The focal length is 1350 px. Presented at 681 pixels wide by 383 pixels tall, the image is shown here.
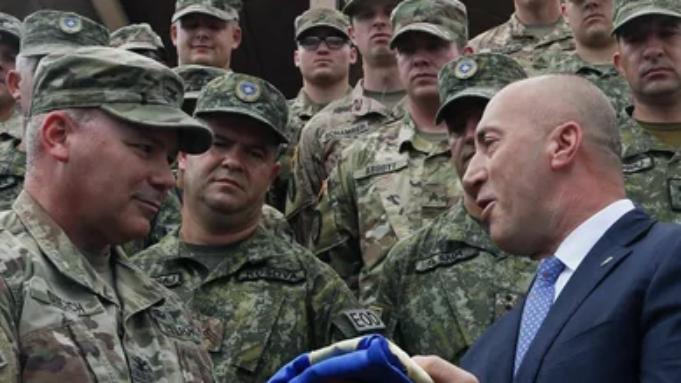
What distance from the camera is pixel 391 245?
18.5ft

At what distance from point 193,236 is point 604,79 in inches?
94.5

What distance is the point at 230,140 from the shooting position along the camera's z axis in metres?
5.12

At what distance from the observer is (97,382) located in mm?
3101

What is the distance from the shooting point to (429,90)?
609 centimetres

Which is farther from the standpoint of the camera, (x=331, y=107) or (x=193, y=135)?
(x=331, y=107)

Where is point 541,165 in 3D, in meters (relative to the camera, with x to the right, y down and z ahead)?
(0.47, -0.06, 3.17)

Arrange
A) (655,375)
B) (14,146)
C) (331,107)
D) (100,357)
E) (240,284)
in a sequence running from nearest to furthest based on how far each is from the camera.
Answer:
(655,375) → (100,357) → (240,284) → (14,146) → (331,107)

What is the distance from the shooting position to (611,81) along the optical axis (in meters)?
6.46

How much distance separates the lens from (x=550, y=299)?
10.3 ft

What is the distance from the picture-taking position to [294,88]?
40.5 ft

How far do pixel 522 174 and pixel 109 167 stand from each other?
1.04 m

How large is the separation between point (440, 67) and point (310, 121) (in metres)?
0.93

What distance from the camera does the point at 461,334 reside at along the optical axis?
15.9 ft

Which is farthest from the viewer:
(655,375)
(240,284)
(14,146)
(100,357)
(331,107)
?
(331,107)

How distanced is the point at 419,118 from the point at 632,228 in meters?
3.13

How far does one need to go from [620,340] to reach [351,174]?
3.25 m

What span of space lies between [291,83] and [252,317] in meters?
7.69

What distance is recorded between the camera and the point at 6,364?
2931 mm

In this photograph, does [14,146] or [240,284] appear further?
[14,146]

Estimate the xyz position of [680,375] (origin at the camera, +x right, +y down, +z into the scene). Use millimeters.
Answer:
(667, 361, 2646)

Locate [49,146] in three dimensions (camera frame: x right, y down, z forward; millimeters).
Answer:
(-739, -116, 3441)

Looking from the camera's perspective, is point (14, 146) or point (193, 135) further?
point (14, 146)
